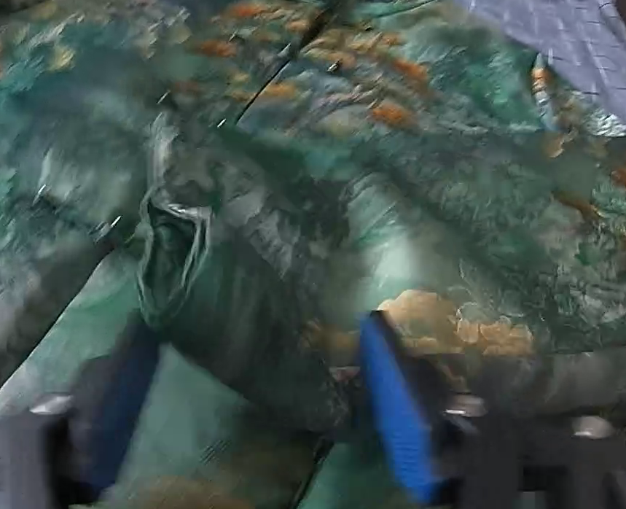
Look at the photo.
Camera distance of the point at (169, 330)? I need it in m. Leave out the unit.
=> 0.110
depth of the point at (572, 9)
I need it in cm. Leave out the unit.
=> 63.9
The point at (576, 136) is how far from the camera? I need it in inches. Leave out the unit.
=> 9.6
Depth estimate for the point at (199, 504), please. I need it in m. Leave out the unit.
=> 0.113
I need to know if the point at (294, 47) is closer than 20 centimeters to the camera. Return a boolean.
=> false
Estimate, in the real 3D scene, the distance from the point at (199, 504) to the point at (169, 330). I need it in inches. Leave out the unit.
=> 2.1
